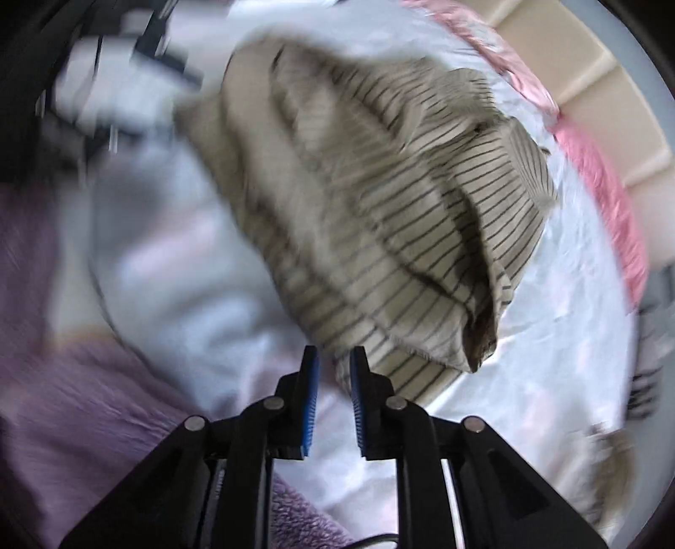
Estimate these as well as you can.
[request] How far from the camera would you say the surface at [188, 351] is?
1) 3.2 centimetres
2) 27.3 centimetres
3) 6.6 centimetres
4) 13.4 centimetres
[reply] 4
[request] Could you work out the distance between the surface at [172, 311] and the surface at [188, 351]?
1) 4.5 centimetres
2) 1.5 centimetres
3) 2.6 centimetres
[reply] 3
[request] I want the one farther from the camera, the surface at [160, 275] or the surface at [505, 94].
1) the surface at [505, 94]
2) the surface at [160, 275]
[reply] 1
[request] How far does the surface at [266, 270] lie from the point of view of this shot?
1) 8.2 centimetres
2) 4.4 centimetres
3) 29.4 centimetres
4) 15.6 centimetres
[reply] 4
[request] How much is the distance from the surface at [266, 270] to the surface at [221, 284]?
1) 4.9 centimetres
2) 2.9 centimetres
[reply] 2
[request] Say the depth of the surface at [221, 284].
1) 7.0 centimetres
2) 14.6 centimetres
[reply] 2
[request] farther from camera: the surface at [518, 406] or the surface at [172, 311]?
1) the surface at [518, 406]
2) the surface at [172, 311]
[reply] 1
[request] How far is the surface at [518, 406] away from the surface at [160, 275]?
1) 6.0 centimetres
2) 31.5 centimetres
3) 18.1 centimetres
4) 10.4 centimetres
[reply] 2
